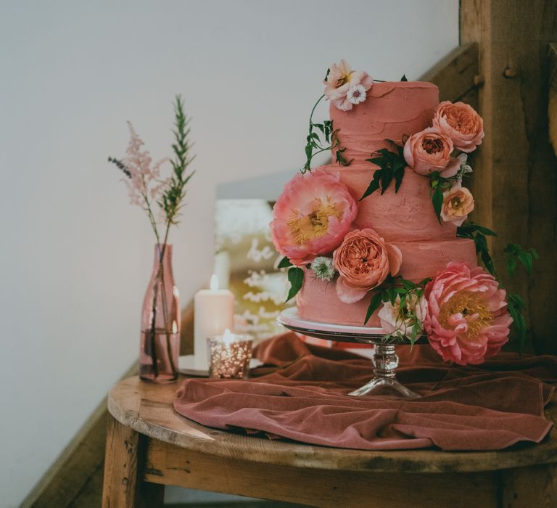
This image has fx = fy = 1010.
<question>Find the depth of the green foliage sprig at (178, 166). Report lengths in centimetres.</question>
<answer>175.1 cm</answer>
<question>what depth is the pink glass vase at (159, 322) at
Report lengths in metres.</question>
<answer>1.748 m</answer>
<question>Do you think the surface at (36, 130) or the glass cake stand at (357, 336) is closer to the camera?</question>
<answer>the glass cake stand at (357, 336)</answer>
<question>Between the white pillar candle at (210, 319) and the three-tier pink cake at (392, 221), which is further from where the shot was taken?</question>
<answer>the white pillar candle</answer>
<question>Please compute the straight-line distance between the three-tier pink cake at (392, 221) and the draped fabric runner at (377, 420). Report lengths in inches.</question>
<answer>12.1 in</answer>
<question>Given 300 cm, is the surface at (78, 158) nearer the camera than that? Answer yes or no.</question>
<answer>yes</answer>
